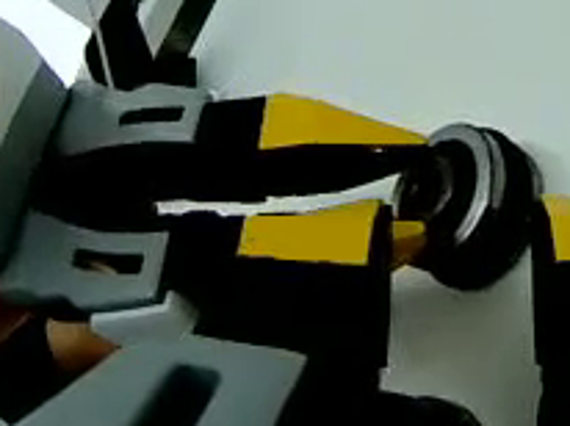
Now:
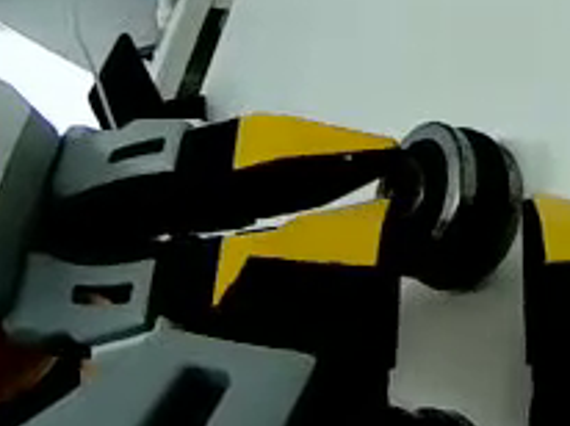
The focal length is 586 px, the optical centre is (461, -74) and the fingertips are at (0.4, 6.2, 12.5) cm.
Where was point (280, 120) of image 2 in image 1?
[306, 103]
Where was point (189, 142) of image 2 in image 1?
[210, 114]
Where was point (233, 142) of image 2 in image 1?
[260, 121]
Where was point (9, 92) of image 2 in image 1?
[23, 43]
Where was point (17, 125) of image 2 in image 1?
[28, 78]
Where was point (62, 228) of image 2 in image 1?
[63, 186]
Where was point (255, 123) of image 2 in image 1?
[282, 104]
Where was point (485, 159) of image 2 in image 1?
[511, 162]
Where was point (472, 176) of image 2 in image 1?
[501, 180]
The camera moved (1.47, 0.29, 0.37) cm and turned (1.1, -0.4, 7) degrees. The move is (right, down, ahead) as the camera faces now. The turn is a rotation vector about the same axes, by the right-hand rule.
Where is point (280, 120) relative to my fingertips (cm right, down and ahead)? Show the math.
In image 1: (306, 103)
Lens distortion: too large to triangulate
Depth ≈ 15.1 cm
Right of the camera ≈ -5.0 cm
Down from the camera ≈ 5.4 cm
From the fingertips = (right, down, depth) − fingertips = (-5.0, 5.4, 15.1) − (0.4, 6.2, 12.5) = (-5.4, -0.8, 2.6) cm
Between the fingers? no
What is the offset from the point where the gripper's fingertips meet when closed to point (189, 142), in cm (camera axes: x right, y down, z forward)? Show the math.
In image 1: (210, 114)
Lens distortion: too large to triangulate
Depth ≈ 15.4 cm
Right of the camera ≈ -8.2 cm
Down from the camera ≈ 6.5 cm
From the fingertips = (right, down, depth) − fingertips = (-8.2, 6.5, 15.4) − (0.4, 6.2, 12.5) = (-8.6, 0.3, 2.9) cm
Between the fingers? no
